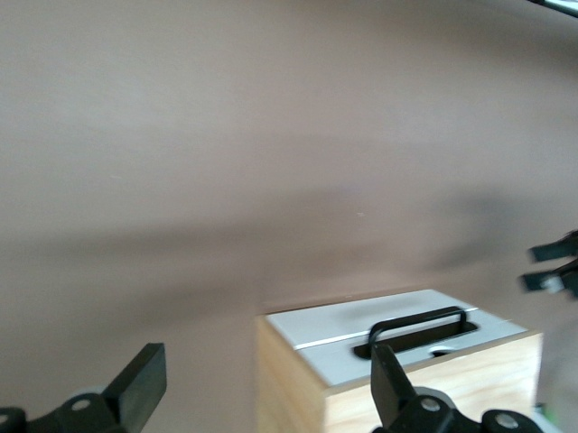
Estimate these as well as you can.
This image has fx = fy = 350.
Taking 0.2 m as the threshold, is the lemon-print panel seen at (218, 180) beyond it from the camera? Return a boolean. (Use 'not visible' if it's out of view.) not visible
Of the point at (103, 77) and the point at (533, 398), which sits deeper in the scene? the point at (533, 398)
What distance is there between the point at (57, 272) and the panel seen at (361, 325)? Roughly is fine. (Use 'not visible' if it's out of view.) 0.38 m
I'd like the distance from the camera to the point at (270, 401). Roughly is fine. 0.48 m
